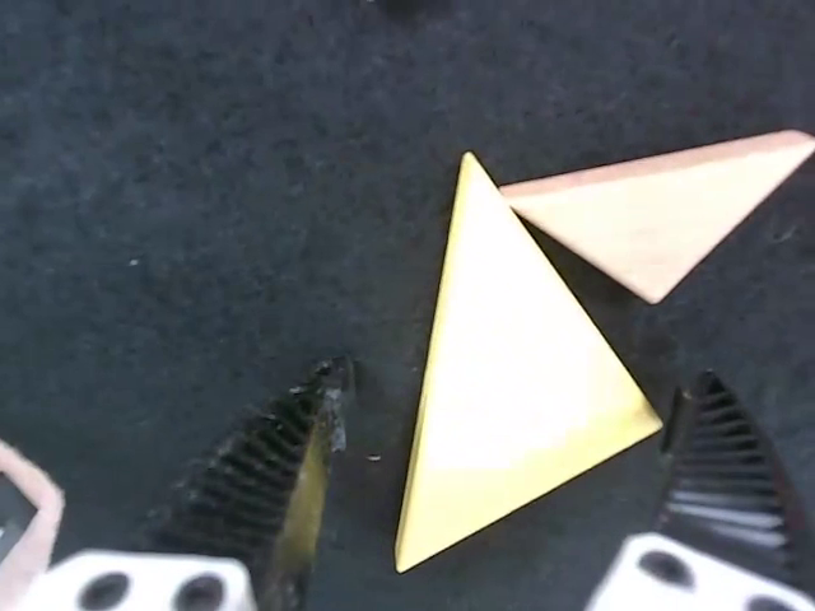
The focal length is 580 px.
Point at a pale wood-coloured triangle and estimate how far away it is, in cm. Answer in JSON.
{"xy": [648, 215], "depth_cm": 9.7}
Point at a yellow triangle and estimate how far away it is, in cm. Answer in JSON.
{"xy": [508, 382], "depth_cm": 11.3}
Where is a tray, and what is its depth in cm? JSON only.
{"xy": [21, 503], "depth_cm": 12.3}
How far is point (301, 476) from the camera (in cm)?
9.2
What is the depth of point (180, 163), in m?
0.094
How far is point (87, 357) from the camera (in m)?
0.108
